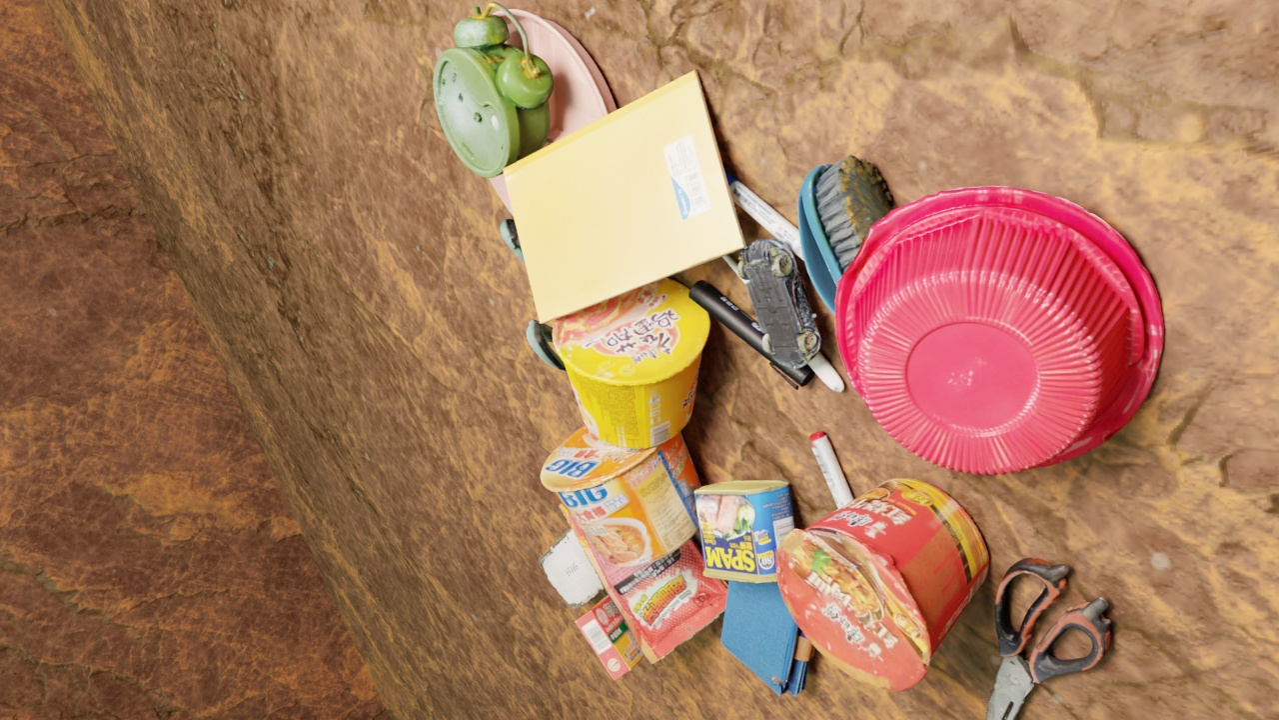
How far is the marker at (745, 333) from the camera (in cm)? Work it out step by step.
Edges: (693, 284), (808, 383)
Actual size parallel to the image plane: about 12.8 cm
Size in pixels = sqrt((808 - 693)^2 + (383 - 284)^2) = 152 px
Focal length: about 920 px
Distance = focal length * actual size / size in pixels = 920 * 12.8 / 152 = 77.5 cm
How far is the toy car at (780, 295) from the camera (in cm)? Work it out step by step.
Edges: (759, 239), (802, 367)
Actual size parallel to the image plane: about 10.5 cm
Size in pixels = sqrt((802 - 759)^2 + (367 - 239)^2) = 135 px
Distance = focal length * actual size / size in pixels = 920 * 10.5 / 135 = 71.6 cm
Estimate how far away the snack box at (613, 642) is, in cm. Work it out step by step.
Edges: (591, 608), (631, 669)
Actual size parallel to the image plane: about 8.4 cm
Size in pixels = sqrt((631 - 591)^2 + (669 - 608)^2) = 73 px
Distance = focal length * actual size / size in pixels = 920 * 8.4 / 73 = 105.9 cm
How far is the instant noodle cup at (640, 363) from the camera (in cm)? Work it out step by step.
Edges: (568, 378), (711, 324)
Actual size parallel to the image plane: about 13.9 cm
Size in pixels = sqrt((711 - 568)^2 + (378 - 324)^2) = 153 px
Distance = focal length * actual size / size in pixels = 920 * 13.9 / 153 = 83.6 cm
